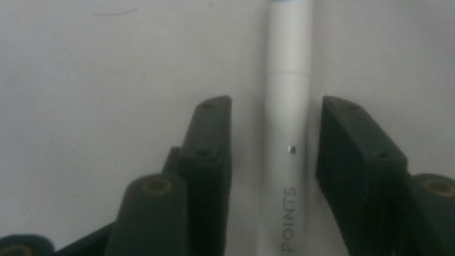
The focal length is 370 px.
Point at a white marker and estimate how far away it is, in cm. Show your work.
Pixel: (284, 241)
Opposite edges: (264, 140), (304, 142)
Apparent size = √((304 − 264)² + (142 − 140)²) = 40 px
True size ≈ 1.1 cm
Depth = focal length × true size / apparent size = 370 × 1.1 / 40 = 10.2 cm
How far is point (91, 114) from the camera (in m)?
0.12
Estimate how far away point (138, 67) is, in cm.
11.6
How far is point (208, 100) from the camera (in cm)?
10.4
